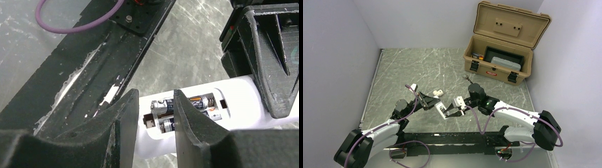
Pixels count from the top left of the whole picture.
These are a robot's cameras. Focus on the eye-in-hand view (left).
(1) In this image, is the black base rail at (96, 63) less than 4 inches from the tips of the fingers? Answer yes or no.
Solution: no
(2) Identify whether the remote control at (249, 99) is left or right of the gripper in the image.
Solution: right
